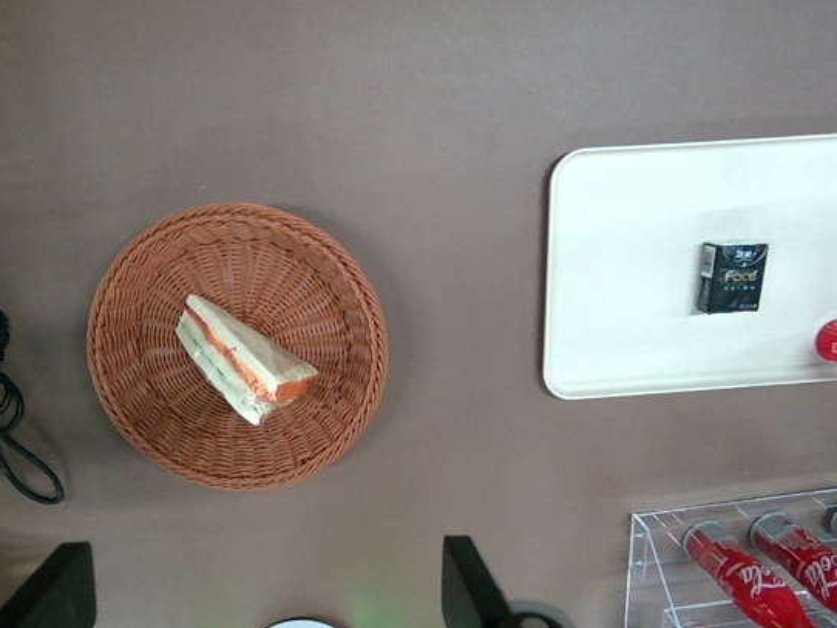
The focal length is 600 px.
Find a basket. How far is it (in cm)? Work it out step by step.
Pixel: (144, 405)
Edge pixels: (87, 345), (388, 345)
Size in pixels = 388 - 87 = 301 px
Physical size ≈ 29.3 cm
Depth = focal length * physical size / size in pixels = 600 * 29.3 / 301 = 58.4 cm
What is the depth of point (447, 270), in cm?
62.9
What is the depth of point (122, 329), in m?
0.605
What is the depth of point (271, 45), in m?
0.562
